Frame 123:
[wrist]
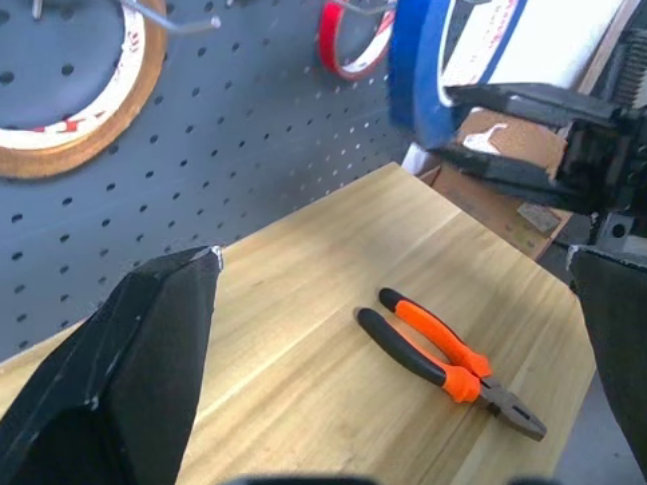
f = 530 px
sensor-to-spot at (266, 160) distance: 37.9 centimeters
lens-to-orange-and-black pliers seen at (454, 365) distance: 39.4 centimeters
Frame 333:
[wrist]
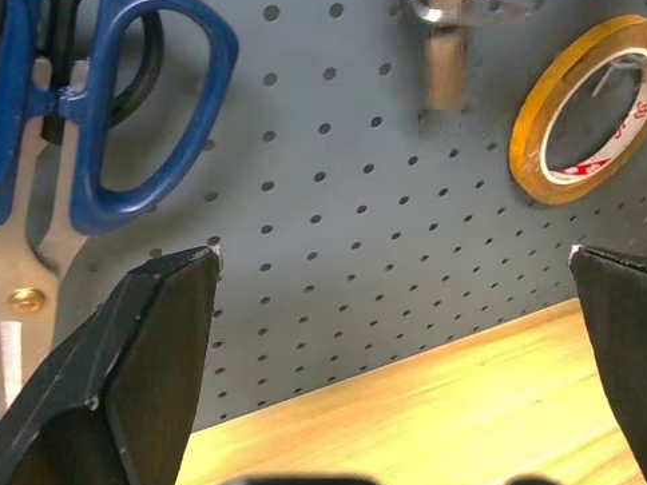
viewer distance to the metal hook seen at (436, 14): 17.1 centimeters
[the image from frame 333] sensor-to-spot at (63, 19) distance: 13.2 centimeters
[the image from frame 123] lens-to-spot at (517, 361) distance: 42.9 centimeters
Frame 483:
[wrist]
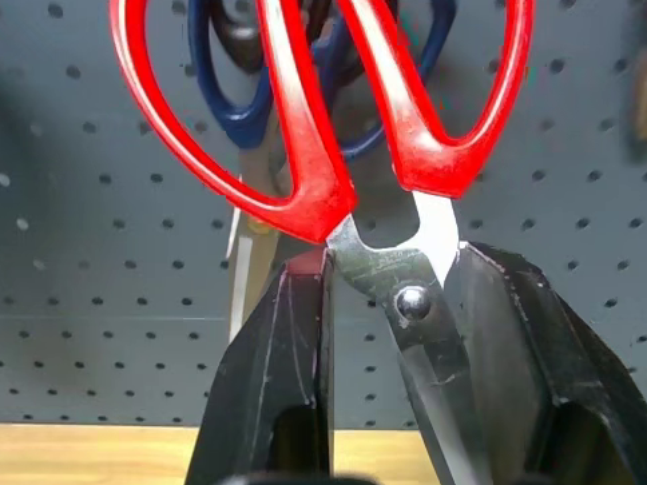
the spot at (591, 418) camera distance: 6.3 centimeters
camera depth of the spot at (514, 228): 23.5 centimeters
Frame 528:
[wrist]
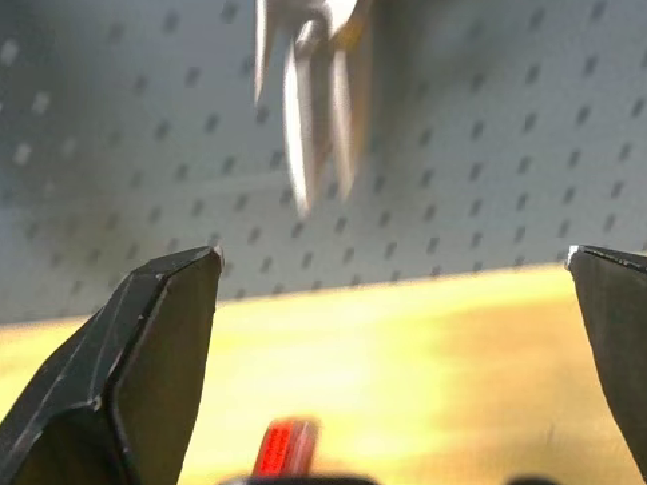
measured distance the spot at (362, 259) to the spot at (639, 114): 16.1 centimeters
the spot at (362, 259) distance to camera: 31.1 centimeters
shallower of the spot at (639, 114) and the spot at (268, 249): The spot at (639, 114)
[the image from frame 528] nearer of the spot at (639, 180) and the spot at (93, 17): The spot at (93, 17)
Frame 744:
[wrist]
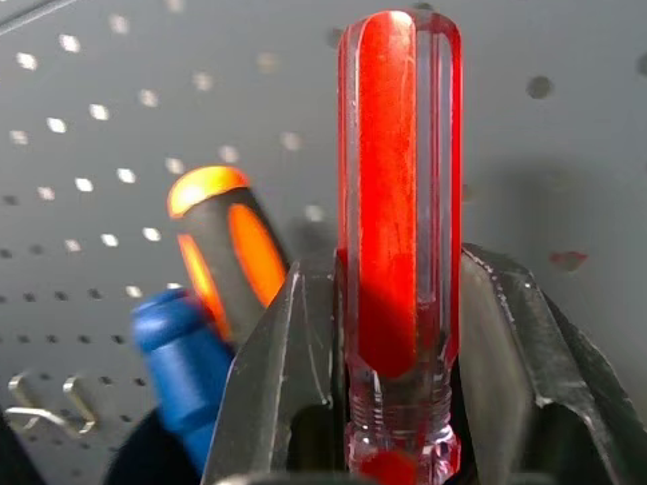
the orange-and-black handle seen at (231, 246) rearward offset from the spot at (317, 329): 6.9 centimeters
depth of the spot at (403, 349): 8.7 centimeters
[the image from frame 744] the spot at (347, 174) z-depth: 8.7 centimeters
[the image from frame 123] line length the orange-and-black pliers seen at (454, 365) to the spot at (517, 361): 7.1 centimeters
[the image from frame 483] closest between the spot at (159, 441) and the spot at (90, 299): The spot at (90, 299)
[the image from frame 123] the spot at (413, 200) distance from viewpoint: 55.3 centimeters
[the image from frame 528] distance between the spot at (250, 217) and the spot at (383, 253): 7.9 centimeters
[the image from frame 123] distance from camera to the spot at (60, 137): 22.3 centimeters
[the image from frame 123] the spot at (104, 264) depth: 31.4 centimeters
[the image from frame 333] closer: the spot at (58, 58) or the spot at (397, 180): The spot at (58, 58)
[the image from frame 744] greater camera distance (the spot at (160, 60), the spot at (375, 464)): The spot at (160, 60)
